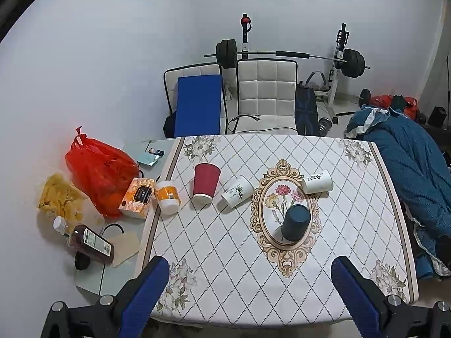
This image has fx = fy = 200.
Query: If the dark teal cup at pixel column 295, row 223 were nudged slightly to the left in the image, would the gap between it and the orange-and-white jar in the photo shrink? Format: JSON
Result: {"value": "yes"}
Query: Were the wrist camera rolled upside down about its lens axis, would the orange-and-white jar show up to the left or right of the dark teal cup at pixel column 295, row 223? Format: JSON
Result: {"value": "right"}
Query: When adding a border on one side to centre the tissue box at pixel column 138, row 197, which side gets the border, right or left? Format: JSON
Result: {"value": "left"}
